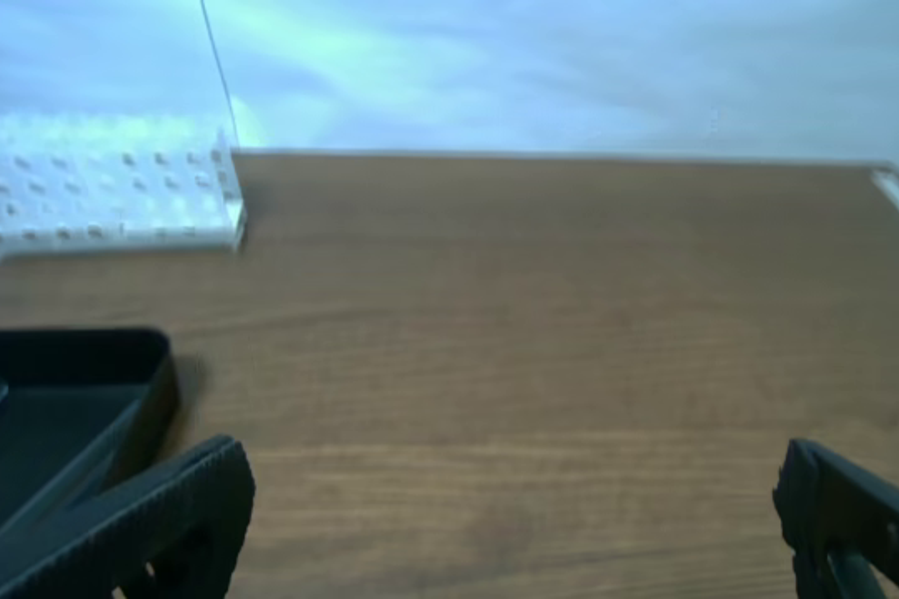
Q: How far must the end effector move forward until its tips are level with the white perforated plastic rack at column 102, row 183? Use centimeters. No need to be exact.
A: approximately 29 cm
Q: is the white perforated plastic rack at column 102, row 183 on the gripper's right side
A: no
